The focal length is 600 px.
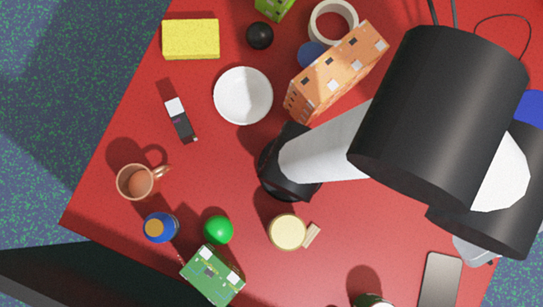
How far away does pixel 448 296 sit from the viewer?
1.158m

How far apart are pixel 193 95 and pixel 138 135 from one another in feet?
0.436

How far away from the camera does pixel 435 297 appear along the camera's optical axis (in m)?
1.157

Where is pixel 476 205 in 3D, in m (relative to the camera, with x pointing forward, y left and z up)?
(0.523, -0.178, -0.045)

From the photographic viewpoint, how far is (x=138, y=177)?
45.79 inches

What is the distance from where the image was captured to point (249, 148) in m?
1.183

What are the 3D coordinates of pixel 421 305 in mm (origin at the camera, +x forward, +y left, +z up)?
(1154, -287, -291)

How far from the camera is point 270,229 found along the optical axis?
104.7cm

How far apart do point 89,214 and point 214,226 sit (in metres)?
0.250

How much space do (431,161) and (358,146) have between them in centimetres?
5.6

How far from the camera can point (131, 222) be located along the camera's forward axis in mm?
1157

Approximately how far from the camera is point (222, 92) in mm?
1184

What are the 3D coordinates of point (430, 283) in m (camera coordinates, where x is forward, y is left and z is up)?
(1.160, -0.305, -0.251)

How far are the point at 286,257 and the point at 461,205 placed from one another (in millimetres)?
759

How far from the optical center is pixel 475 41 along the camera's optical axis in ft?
1.377

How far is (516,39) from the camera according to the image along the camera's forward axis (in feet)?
4.047
